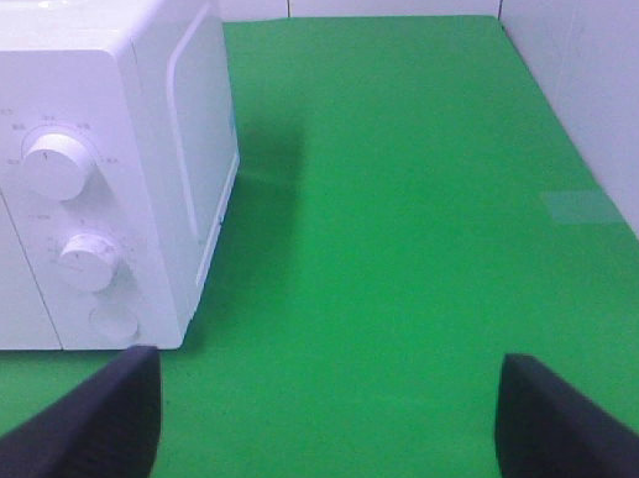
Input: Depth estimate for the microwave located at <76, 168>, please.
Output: 36.4 centimeters.
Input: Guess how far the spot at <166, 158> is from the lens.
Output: 42.8 centimeters.
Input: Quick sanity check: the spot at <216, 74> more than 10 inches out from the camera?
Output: Yes.
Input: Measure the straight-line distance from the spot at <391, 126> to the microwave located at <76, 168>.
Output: 46.8 centimeters.
